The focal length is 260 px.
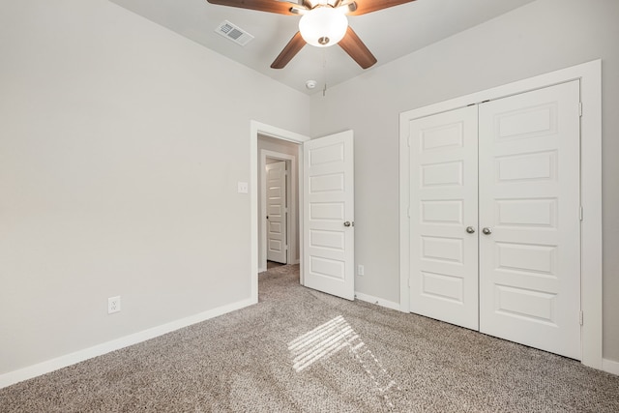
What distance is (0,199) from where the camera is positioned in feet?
5.35

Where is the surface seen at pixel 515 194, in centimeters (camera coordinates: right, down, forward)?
(165, -9, 210)

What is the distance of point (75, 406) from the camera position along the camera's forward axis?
57.4 inches

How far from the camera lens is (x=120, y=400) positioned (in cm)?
150

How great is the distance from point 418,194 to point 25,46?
3.24m

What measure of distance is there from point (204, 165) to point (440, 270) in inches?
99.2

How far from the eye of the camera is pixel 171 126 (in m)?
2.38

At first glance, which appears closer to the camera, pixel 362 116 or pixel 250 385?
pixel 250 385

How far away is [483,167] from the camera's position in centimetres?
225

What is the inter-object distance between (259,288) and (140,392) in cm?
204

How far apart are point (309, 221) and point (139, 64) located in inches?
93.7

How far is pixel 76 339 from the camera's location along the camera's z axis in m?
1.89

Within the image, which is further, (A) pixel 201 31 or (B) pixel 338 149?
(B) pixel 338 149

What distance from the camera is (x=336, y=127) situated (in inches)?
133

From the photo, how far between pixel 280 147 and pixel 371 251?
2886 mm

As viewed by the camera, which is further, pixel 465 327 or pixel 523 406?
pixel 465 327

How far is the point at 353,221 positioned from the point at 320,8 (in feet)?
6.84

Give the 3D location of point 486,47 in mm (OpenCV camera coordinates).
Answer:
(1528, -1366, 2250)

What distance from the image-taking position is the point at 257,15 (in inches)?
84.7

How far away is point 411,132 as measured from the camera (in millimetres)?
2684

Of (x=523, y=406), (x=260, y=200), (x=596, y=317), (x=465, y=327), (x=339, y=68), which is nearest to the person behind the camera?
(x=523, y=406)

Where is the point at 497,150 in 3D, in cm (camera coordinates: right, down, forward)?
(157, -47, 218)

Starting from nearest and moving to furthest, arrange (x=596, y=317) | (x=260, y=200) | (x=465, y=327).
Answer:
(x=596, y=317) < (x=465, y=327) < (x=260, y=200)
